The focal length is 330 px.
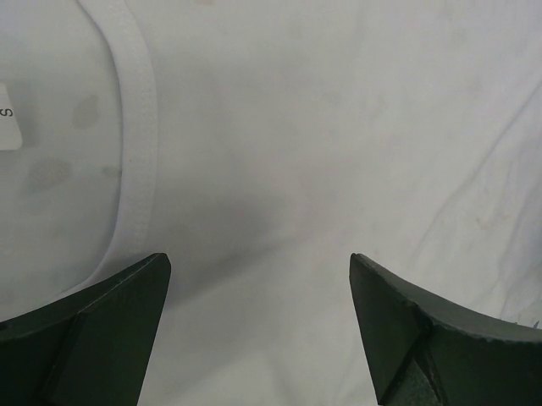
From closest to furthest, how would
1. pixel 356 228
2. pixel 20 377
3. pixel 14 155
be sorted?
pixel 20 377 → pixel 14 155 → pixel 356 228

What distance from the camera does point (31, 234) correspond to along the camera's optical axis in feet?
0.429

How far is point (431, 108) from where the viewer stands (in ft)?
0.734

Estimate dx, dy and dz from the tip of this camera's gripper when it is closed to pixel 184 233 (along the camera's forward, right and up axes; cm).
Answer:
(1.2, -3.7, 1.1)

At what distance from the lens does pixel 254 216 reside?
176mm

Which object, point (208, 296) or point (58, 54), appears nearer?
point (58, 54)

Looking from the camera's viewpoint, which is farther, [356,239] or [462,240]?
[462,240]

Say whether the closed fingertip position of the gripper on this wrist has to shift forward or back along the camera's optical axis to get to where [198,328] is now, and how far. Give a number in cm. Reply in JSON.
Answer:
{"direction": "forward", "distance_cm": 2.5}

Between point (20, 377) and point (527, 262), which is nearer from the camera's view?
point (20, 377)

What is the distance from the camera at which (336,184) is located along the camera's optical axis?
19.8 centimetres

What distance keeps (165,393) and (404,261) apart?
0.177 metres

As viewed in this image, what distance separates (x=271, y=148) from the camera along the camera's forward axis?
17.3 centimetres

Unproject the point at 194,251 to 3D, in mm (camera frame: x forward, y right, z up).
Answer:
(164, -41, -23)

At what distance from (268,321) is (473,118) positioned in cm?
21.1

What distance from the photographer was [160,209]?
153 mm

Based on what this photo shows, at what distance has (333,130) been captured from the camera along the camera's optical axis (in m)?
0.189

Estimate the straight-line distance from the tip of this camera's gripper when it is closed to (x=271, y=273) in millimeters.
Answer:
43

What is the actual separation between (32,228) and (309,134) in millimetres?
136

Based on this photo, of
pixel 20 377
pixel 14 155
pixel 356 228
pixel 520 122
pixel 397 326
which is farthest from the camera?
pixel 520 122

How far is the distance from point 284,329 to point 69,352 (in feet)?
0.465

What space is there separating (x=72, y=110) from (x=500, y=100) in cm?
29.3

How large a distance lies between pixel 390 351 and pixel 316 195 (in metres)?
0.107

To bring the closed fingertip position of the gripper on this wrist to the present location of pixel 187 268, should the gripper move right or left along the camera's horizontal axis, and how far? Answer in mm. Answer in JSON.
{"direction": "left", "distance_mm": 36}

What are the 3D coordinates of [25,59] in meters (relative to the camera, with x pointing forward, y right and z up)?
(0.120, -0.092, 0.054)

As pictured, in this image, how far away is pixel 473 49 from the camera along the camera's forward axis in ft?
0.764

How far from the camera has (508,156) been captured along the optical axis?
0.279m

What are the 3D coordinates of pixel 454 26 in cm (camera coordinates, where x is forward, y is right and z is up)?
(21.9, 12.0, 12.1)
